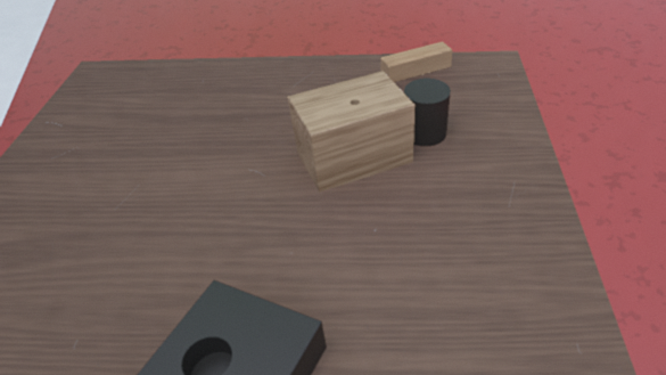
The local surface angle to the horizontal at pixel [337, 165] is 90°.
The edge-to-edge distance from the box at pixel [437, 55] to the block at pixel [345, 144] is 5.1 cm.
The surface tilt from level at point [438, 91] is 0°.
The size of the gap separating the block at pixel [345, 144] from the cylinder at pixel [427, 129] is 0.6 cm.
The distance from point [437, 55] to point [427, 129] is 9.1 cm.
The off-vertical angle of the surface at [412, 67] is 0°.
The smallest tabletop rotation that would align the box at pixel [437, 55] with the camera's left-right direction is 21°.
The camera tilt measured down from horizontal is 42°.
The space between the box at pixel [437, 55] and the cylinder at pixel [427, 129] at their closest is 5.0 cm.
